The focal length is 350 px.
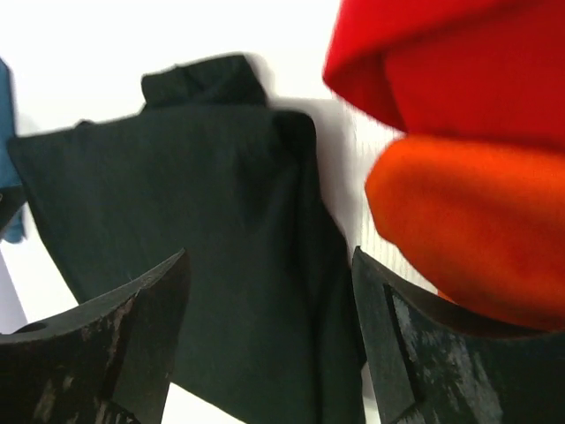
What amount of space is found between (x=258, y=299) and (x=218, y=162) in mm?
89

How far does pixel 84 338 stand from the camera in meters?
0.070

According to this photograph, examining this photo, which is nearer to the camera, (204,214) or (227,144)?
(227,144)

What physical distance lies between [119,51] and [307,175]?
0.571 ft

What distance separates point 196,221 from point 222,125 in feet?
0.228

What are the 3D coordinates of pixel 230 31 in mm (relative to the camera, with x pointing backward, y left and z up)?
(-185, 29, 98)

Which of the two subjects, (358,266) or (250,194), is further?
(250,194)

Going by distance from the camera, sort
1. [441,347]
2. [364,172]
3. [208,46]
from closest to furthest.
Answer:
[441,347] → [364,172] → [208,46]

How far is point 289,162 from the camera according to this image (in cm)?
18.4

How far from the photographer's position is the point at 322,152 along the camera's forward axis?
177 mm

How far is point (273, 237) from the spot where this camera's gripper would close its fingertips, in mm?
55

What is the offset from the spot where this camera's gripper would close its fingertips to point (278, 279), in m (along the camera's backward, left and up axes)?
(-0.062, -0.002, -0.020)

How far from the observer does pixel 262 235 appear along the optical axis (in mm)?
207

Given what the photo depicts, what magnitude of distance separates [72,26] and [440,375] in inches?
13.19

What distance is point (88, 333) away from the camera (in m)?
0.072

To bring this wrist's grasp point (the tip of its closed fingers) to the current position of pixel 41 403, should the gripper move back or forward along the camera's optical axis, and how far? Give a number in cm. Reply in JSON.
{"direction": "back", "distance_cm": 8.8}

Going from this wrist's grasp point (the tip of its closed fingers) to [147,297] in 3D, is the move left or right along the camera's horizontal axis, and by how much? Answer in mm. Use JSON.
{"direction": "left", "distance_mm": 35}

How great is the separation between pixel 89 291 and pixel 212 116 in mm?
262

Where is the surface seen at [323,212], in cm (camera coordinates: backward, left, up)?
(-18.6, -2.1, 0.1)

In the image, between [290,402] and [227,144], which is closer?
[227,144]

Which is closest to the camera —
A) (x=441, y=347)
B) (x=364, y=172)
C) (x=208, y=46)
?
(x=441, y=347)

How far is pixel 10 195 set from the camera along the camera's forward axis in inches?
13.32

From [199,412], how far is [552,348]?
0.379 meters

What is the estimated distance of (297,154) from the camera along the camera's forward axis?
0.182 meters

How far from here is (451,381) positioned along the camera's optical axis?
0.062 m

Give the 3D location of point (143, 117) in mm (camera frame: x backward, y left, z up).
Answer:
(-232, 95, 65)

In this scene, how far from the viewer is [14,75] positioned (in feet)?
1.180
